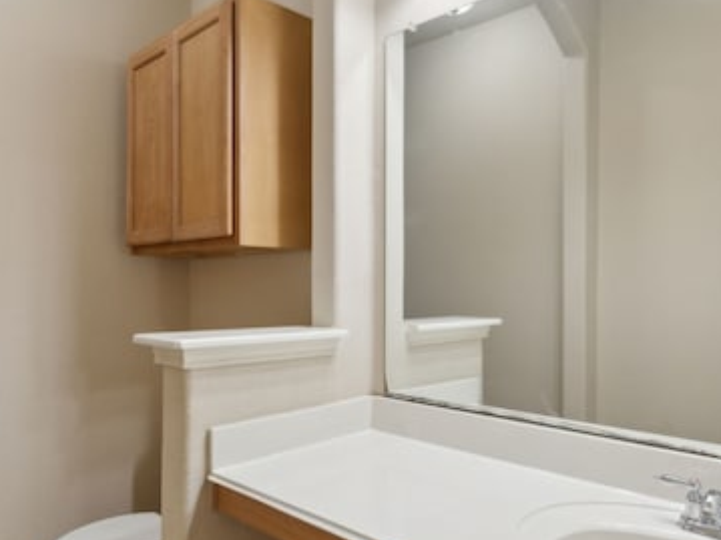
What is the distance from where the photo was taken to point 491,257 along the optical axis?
5.56 ft

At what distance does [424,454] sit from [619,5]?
3.96ft

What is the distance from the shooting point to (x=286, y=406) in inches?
63.2

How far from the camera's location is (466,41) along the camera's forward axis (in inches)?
67.1

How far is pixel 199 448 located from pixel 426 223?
0.92m

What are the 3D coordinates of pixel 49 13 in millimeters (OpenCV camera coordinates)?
(-1183, -977, 2311)

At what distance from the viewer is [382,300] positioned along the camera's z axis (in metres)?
1.85

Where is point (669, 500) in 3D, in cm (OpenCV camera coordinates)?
(64, 48, 117)

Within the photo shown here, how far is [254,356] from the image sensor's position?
5.00 feet

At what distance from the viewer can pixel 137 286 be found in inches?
100

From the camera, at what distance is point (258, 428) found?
1525 millimetres

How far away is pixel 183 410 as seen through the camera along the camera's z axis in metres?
1.41

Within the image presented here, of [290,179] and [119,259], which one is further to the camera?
[119,259]

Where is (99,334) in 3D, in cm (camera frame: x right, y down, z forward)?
(-106, 26, 241)

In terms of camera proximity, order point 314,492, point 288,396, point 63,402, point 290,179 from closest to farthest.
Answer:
point 314,492 → point 288,396 → point 290,179 → point 63,402

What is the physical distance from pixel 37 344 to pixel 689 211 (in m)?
2.20

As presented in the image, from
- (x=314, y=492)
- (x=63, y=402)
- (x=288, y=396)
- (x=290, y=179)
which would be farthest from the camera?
(x=63, y=402)

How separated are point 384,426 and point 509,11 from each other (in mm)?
1231

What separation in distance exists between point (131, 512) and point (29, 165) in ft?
4.78

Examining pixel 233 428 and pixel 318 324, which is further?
pixel 318 324

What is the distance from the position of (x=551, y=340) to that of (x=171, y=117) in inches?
59.6

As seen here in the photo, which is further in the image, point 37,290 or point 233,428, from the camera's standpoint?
point 37,290

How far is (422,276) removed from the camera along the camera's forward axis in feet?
5.99
